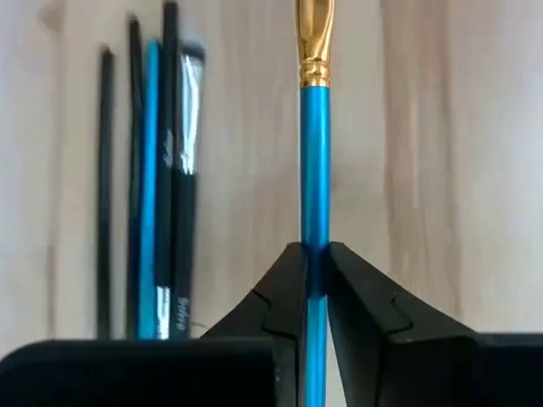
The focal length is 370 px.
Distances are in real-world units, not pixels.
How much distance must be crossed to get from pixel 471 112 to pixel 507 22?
0.035m

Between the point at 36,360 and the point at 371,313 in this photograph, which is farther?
the point at 371,313

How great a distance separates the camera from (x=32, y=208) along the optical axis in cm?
14.2

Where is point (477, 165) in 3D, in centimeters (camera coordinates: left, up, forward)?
(-7.4, 1.4, 12.9)

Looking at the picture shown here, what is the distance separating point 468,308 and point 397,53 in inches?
3.76

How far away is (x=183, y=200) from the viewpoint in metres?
0.135

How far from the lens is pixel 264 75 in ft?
0.443

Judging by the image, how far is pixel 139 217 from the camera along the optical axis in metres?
0.136

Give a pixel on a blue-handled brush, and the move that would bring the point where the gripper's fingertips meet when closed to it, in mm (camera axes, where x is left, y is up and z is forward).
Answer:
(313, 147), offset (4, 34, -10)

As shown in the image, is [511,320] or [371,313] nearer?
[371,313]

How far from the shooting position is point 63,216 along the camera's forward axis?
5.54 inches

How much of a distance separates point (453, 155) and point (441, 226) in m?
0.026

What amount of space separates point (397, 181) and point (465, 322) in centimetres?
5.7

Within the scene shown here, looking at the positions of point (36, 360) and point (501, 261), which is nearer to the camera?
point (36, 360)

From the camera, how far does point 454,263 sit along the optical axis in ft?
0.426

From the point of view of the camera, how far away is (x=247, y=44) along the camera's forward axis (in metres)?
0.135

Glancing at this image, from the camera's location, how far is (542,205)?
12.7 centimetres

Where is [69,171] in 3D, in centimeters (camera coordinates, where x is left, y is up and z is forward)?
(7.5, 1.2, 14.1)
